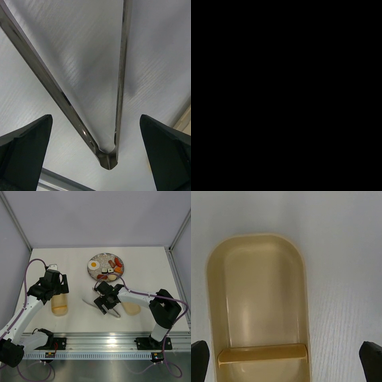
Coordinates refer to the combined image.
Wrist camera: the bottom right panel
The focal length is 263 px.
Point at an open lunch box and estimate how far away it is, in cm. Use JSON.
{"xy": [258, 306], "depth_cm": 30.8}
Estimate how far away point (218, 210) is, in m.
0.296
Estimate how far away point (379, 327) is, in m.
0.313
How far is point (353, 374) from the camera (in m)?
0.318
